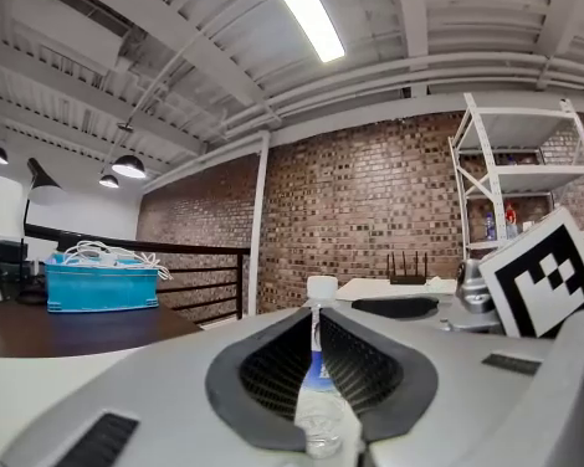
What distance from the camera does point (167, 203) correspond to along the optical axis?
3588 mm

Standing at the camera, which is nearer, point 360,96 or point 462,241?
point 462,241

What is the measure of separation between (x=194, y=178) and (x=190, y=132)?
0.83m

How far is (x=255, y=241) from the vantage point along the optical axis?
2106 mm

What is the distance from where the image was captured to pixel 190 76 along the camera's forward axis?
64.03 inches

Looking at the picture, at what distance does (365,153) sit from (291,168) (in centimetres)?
87.6

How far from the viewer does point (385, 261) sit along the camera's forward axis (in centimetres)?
154.1

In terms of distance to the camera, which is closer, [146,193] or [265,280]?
[265,280]

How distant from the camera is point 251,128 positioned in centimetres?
239.1

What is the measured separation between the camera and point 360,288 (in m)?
1.11

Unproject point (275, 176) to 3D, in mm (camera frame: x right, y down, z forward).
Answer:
(-212, -698, 2239)

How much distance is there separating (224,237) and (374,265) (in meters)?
1.94

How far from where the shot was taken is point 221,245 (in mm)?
2548

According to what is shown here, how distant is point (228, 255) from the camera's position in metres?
2.44

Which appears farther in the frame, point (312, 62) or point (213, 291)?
point (213, 291)

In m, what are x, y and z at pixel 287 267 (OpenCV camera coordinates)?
(-0.047, 0.369, 2.005)

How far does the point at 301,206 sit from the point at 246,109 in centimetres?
129.6
